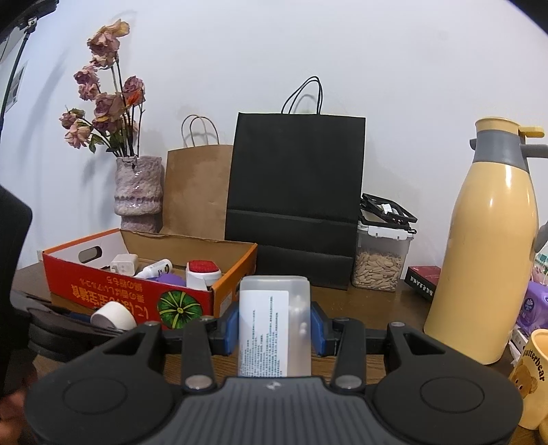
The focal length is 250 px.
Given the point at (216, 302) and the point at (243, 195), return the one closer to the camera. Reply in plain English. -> Should be the point at (216, 302).
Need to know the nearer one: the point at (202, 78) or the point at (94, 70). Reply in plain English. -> The point at (94, 70) is nearer.
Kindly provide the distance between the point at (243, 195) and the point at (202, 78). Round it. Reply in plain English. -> About 38 cm, straight-line.
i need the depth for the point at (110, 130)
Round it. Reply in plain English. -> 46 cm from the camera.
